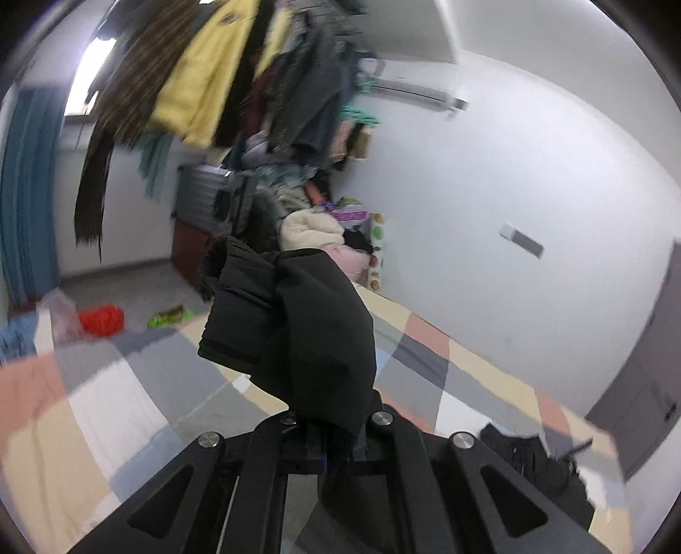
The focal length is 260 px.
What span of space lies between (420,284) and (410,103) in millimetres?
1452

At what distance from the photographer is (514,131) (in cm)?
126.0

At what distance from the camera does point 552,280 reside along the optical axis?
1.378 m

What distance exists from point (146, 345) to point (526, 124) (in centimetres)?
234.3

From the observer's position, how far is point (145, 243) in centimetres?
156.4

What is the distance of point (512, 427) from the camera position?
1.941 feet

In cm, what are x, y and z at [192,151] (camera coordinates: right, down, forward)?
(-103.0, -104.5, 144.0)

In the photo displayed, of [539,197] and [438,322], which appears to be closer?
[539,197]

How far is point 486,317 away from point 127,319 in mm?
2395

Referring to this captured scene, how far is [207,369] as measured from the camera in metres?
0.471

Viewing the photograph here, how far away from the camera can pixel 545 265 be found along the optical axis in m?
1.386

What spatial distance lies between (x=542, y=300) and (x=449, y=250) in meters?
0.806

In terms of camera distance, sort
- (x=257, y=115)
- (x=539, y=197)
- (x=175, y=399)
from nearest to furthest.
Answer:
(x=175, y=399) < (x=257, y=115) < (x=539, y=197)

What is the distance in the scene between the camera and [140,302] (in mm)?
1352

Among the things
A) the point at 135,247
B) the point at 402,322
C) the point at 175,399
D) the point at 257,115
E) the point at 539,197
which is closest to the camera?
the point at 175,399

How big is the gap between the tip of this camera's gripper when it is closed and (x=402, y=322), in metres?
0.846

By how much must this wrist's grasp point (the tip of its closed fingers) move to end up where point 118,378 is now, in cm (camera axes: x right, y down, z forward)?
(-40.3, 11.3, 21.2)

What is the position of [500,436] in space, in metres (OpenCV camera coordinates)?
(0.405, 0.341, 0.489)

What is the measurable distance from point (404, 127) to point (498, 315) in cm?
157.5

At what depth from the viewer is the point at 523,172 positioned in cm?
131.9

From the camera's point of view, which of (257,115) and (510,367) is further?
(510,367)

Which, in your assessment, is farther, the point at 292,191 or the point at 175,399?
the point at 292,191

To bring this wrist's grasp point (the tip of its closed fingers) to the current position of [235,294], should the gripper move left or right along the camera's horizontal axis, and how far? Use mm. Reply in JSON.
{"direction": "left", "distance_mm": 35}

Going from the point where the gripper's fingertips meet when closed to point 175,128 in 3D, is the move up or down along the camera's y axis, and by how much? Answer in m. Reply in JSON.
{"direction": "up", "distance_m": 0.557}

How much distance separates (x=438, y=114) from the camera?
59.21 inches

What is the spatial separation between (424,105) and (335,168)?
888 mm

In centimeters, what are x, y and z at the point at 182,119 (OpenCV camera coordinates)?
(-47.4, -54.5, 55.9)
